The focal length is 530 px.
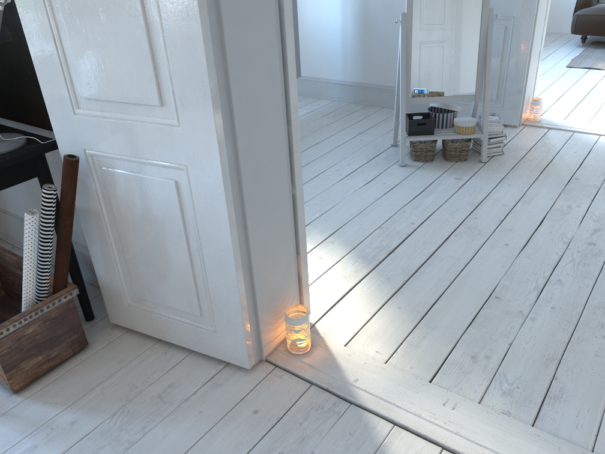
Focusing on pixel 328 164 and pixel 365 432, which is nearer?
pixel 365 432

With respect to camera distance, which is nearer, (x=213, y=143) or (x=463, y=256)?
(x=213, y=143)

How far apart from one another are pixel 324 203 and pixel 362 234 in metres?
0.42

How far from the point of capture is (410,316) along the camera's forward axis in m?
2.10

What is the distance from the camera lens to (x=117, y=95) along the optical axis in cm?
155

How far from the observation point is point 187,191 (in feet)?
5.28

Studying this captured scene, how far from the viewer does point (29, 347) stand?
1.84 meters

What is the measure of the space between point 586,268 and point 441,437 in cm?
120

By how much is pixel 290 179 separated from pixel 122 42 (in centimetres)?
66

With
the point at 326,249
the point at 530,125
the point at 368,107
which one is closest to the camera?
the point at 326,249

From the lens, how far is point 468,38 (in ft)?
10.6

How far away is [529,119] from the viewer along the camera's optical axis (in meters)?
4.05

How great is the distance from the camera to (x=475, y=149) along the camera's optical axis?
3611 mm

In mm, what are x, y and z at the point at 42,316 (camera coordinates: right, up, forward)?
(-906, -311, 1851)

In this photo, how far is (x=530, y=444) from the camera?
1.53 metres

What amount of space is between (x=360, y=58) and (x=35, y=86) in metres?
3.17

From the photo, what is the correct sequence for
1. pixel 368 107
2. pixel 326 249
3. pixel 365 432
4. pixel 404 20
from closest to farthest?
pixel 365 432, pixel 326 249, pixel 404 20, pixel 368 107

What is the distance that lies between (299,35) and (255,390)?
3.83 metres

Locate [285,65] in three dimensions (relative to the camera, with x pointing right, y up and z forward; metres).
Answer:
(-0.05, 0.49, 1.64)

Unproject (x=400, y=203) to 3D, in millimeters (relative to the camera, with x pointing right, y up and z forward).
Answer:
(545, 129, 2973)

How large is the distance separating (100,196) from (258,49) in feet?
2.46

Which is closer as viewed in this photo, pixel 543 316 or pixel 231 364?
pixel 231 364

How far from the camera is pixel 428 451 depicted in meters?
1.55
